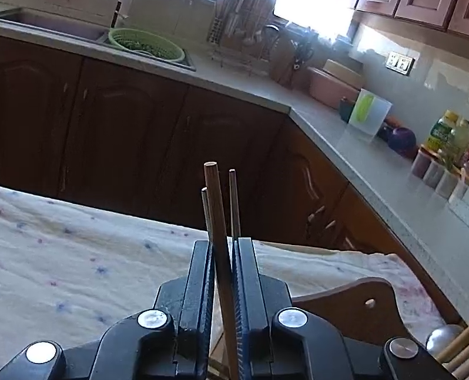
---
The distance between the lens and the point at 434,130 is 1.16 metres.
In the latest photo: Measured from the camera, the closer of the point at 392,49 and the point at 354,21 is the point at 392,49.
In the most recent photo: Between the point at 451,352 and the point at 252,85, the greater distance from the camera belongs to the point at 252,85.
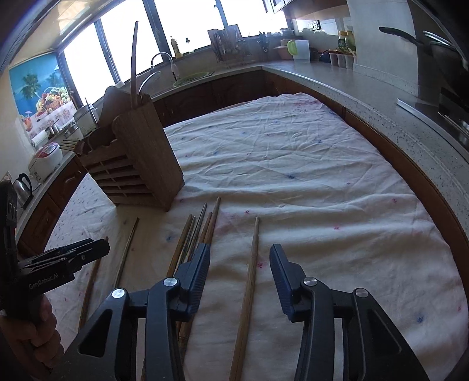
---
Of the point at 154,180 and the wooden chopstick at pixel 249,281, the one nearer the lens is the wooden chopstick at pixel 249,281.
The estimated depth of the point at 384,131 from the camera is 0.19 metres.
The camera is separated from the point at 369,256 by 0.12 metres.
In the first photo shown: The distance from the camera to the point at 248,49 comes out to 1.46 metres.
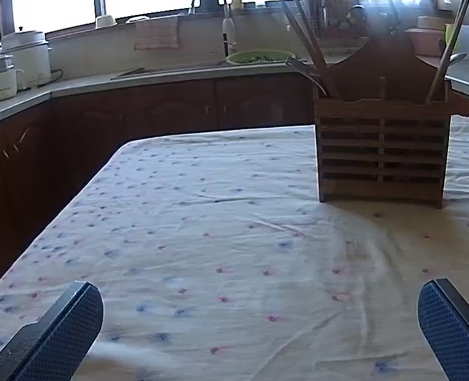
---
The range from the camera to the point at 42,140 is 1.42 metres.
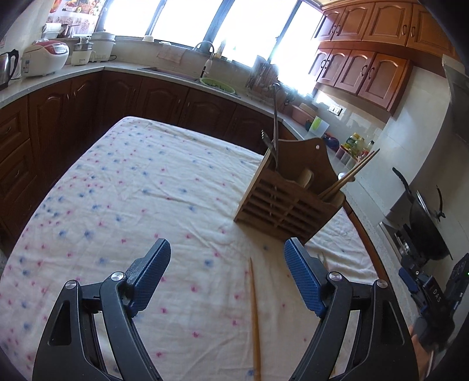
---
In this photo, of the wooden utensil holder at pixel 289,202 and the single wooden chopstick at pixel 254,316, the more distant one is the wooden utensil holder.
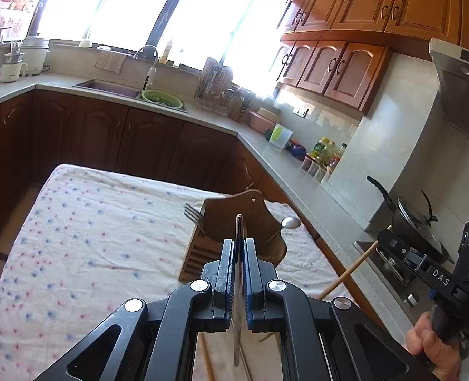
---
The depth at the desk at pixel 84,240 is 0.31 metres.
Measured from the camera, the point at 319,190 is 1.01 metres away.
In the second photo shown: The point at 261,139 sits 0.30 metres from the camera.
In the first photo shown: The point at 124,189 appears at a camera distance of 1.27 metres.
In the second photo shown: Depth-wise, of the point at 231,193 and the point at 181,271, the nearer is the point at 181,271.
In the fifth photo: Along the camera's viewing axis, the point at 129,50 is 1.38 metres out.
